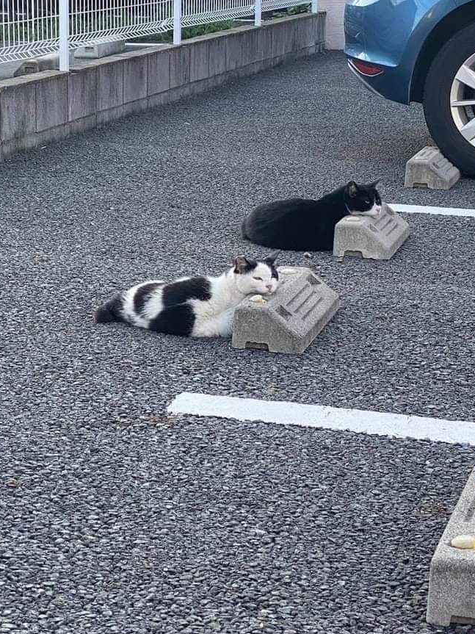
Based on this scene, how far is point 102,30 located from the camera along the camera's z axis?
31.3ft

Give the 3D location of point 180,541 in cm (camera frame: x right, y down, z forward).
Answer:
(-14, 56, 298)

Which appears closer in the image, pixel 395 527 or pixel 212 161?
pixel 395 527

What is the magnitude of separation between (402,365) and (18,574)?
194cm

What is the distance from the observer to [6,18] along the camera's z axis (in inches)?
310

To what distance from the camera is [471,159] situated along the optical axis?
7560mm

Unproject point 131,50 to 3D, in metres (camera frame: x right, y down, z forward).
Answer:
(-0.97, -2.42, 10.79)

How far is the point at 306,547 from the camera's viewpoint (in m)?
2.96

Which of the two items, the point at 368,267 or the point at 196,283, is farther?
the point at 368,267

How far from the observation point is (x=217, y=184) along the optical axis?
758 centimetres

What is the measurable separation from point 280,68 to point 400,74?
21.6 feet

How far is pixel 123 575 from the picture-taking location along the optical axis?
2.81m

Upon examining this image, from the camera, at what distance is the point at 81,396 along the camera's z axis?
3.92 meters

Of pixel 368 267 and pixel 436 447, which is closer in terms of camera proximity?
pixel 436 447

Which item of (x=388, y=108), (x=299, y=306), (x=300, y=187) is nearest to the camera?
(x=299, y=306)

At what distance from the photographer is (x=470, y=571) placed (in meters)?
2.58

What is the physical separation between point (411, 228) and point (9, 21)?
10.6 ft

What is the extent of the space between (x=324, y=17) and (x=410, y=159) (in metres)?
8.54

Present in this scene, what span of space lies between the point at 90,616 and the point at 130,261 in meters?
3.17

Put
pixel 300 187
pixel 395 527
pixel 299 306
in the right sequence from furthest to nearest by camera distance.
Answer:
1. pixel 300 187
2. pixel 299 306
3. pixel 395 527

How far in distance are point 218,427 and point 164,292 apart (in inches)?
41.8

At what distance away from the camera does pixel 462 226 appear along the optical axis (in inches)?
258

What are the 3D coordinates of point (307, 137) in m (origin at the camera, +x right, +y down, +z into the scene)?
(0.56, -1.43, 9.45)
